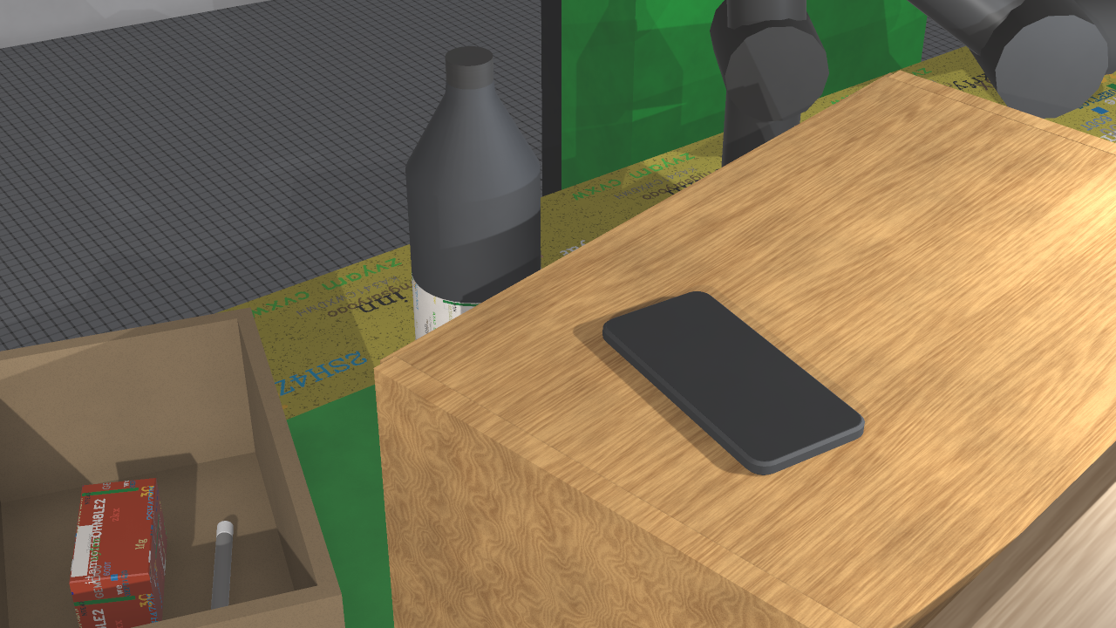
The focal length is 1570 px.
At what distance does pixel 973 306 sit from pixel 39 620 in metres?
0.610

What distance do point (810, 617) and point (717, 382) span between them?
0.522 feet

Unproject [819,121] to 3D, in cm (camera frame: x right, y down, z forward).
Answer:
(17.4, -12.8, 104.8)

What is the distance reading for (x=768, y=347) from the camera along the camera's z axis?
0.814 metres

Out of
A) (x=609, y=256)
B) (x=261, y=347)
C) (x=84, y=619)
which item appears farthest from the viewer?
(x=261, y=347)

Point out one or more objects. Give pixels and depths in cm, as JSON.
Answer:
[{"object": "phone", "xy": [733, 382], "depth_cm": 78.9}]

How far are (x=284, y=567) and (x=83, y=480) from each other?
17.5cm

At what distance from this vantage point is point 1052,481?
0.737m

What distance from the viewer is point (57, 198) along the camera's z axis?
323.3cm

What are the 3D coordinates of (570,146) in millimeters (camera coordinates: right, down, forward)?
(17, -229, 2159)

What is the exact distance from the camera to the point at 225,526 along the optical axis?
3.488 ft

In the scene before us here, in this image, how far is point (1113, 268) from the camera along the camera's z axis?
2.935 ft

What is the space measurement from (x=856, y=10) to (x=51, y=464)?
1.429 m

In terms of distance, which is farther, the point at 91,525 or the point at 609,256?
the point at 91,525

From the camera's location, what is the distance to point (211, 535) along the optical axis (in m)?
1.072

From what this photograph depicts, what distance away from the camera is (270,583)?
1.033m

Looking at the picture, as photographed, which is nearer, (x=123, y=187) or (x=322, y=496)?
(x=322, y=496)

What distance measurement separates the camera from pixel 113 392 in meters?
1.082
